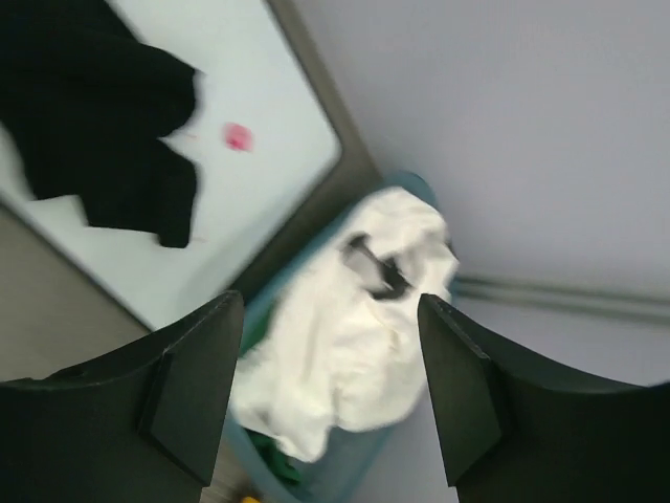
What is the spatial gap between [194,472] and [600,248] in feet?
1.70

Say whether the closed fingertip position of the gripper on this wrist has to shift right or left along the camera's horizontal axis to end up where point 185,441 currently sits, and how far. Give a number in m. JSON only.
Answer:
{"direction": "left", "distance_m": 0.032}

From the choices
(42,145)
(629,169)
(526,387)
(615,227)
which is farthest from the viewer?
(615,227)

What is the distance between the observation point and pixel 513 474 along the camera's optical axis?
0.07 m

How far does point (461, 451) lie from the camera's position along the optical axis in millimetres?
98

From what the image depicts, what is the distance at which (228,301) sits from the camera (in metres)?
0.13

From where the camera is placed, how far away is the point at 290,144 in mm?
427

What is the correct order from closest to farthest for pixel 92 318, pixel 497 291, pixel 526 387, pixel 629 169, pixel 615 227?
pixel 526 387
pixel 92 318
pixel 629 169
pixel 615 227
pixel 497 291

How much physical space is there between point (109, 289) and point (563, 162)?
17.37 inches

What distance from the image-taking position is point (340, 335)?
43.4 cm

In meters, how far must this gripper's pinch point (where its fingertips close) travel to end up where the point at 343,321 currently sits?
0.29

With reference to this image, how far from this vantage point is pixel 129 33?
301 millimetres

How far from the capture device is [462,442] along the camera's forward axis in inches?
3.82

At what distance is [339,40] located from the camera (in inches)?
17.80

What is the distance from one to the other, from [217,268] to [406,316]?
0.749 ft

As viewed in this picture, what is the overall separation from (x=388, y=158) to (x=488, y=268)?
226mm

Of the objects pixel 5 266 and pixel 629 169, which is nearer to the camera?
pixel 5 266

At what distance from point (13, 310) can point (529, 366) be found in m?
0.31

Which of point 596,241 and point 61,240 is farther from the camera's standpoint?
point 596,241

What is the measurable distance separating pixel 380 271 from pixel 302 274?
0.11 m

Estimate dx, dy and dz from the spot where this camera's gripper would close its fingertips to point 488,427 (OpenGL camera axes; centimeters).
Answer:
(3.3, -1.7, 6.8)

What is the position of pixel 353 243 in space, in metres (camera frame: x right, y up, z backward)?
(0.017, 0.008, -0.428)

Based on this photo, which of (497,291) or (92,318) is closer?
(92,318)

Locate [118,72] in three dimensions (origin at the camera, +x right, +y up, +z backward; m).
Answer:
(-0.158, 0.129, -0.294)

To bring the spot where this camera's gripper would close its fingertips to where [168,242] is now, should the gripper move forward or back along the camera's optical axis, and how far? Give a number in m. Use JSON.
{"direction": "forward", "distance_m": 0.178}

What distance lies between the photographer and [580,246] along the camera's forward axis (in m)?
0.49

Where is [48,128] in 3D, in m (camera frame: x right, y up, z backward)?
(-0.188, 0.080, -0.264)
